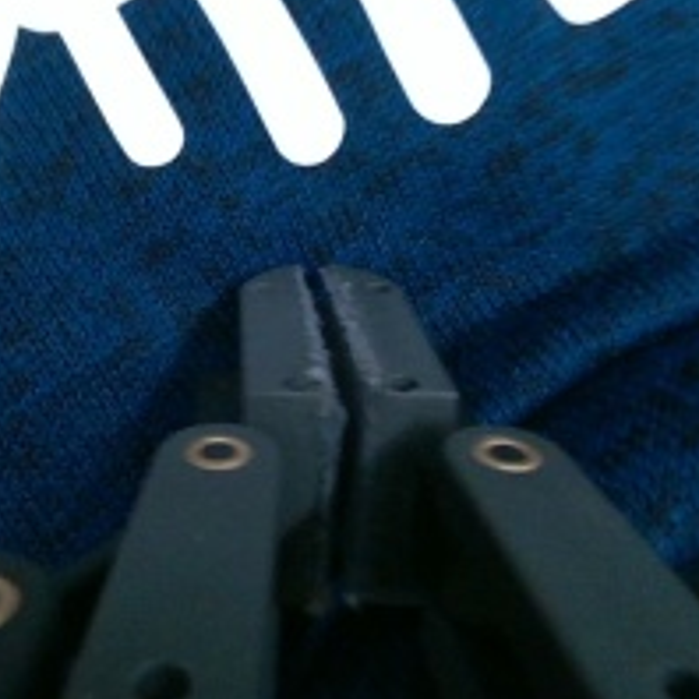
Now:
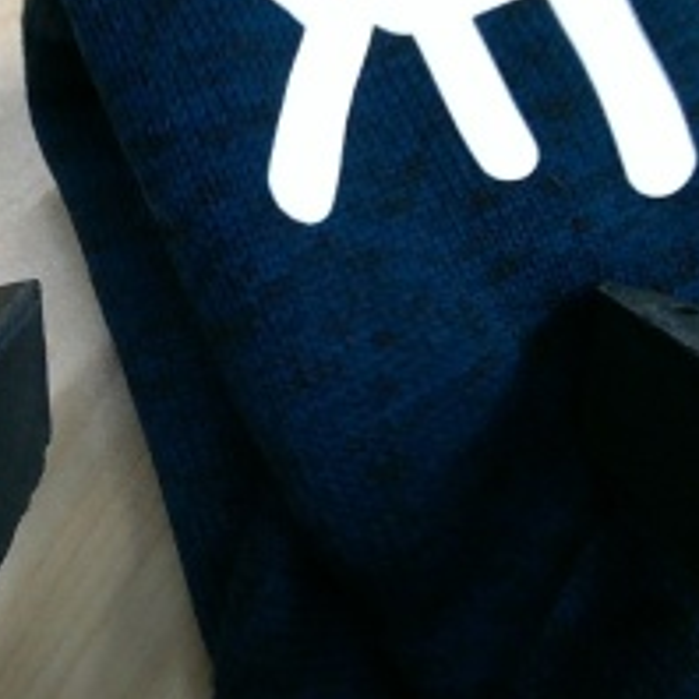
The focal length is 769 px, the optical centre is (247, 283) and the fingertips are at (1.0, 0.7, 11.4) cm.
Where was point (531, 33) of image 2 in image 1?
[171, 16]
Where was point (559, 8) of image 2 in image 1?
out of view
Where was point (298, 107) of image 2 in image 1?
out of view
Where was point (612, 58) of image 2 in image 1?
[252, 32]
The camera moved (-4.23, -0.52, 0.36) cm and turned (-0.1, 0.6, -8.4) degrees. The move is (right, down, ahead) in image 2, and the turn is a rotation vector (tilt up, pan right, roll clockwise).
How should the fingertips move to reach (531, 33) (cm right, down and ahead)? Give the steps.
Match in image 1: (171, 16)
Lens distortion: small
With the camera's turn undone = (171, 16) rotated by (0.1, -0.6, 8.4) degrees = (203, 5)
Parallax in x = 203 − 531 = -328 px
Pixels from centre = 203 − 247 = -44 px
Depth = (focal length × move right − pixels from centre × move ahead) / parallax = (769 × (-4.23) − (-44) × 0.36) / (-328) = (-3252.87 − (-15.84)) / (-328) = -3237.03 / (-328) = 9.9 cm
Right of the camera = (x − centre x) × depth / focal length = (531 − 247) × 9.9 / 769 = 3.7 cm
Down from the camera = (y − centre y) × depth / focal length = (33 − 283) × 9.9 / 769 = -3.2 cm
Offset = (right, down, depth) − fingertips = (3.7, -3.2, 9.9) − (1.0, 0.7, 11.4) = (2.7, -3.9, -1.5) cm
Would closing now pinch that exact spot? no
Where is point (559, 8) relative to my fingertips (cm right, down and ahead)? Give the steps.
Match in image 1: out of view, so can't triangulate
Depth by eye ≈ 10.5 cm
Right of the camera = (x − centre x) × depth / focal length = (559 − 247) × 10.5 / 769 = 4.3 cm
Down from the camera = (y − centre y) × depth / focal length = (8 − 283) × 10.5 / 769 = -3.8 cm
Offset = (right, down, depth) − fingertips = (4.3, -3.8, 10.5) − (1.0, 0.7, 11.4) = (3.3, -4.5, -0.9) cm
Would closing now pinch that exact spot? no
